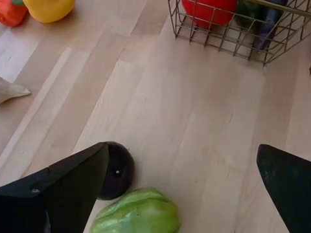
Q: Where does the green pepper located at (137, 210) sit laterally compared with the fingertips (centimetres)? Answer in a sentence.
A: Lining my fingers up with the green pepper located at (137, 210) takes a sideways move of 3.4 cm left.
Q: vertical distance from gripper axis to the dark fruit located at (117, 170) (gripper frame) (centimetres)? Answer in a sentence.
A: The TCP, moving up or down in the tool frame to center on the dark fruit located at (117, 170), needs to go 8.1 cm down.
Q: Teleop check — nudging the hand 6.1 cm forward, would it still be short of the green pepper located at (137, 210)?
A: Yes
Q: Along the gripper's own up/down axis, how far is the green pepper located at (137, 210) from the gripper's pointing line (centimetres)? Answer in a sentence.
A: To bring the jaws onto the green pepper located at (137, 210) vertically in the wrist view, the gripper should travel 11.0 cm down.
